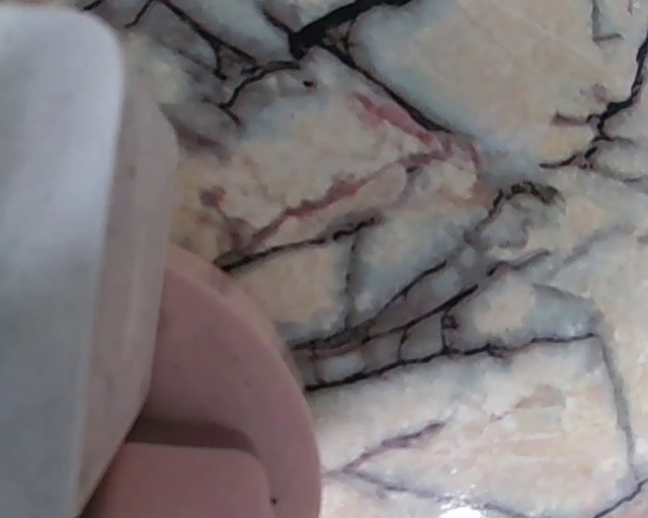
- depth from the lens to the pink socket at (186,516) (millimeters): 77
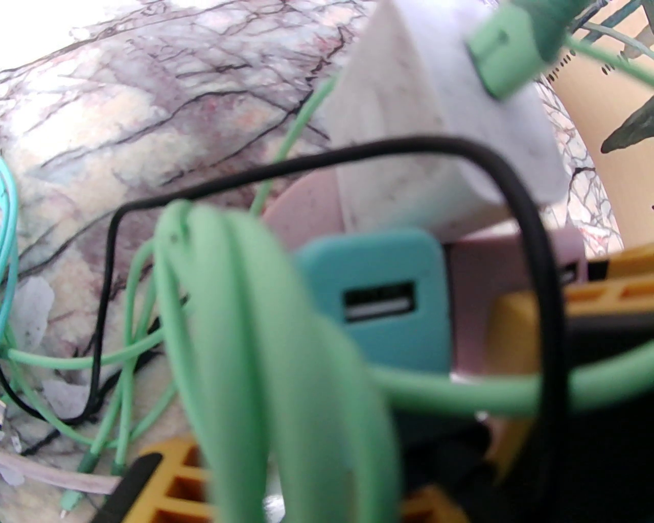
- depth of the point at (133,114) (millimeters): 128
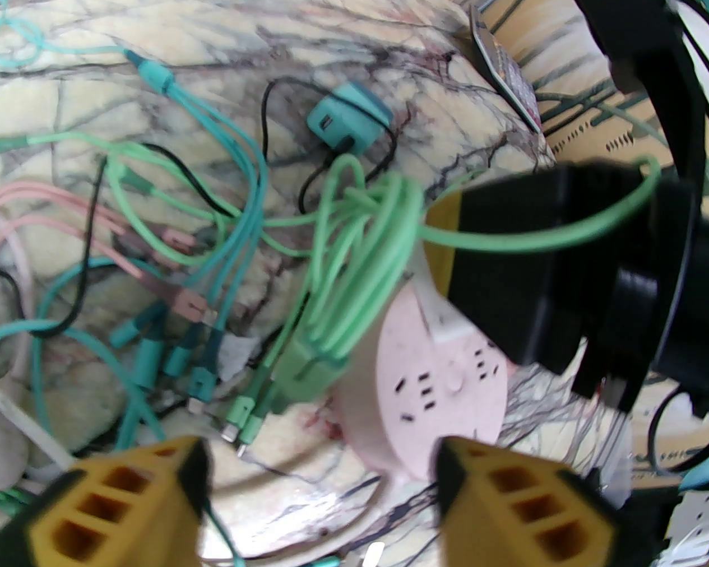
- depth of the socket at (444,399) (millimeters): 154
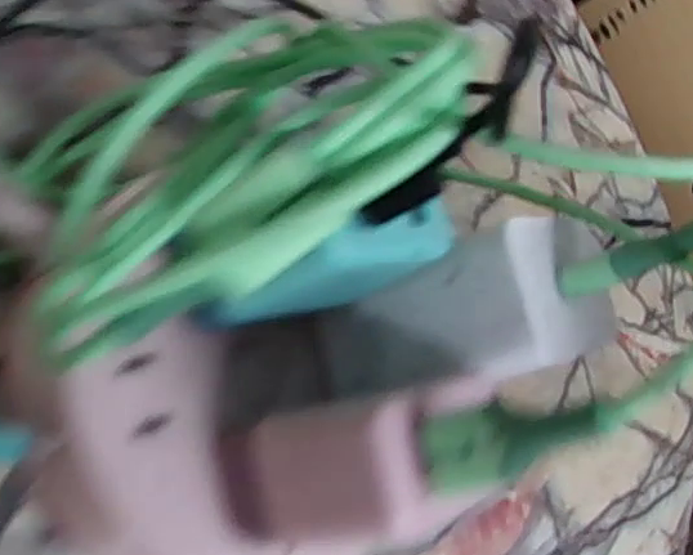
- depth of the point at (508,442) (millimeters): 136
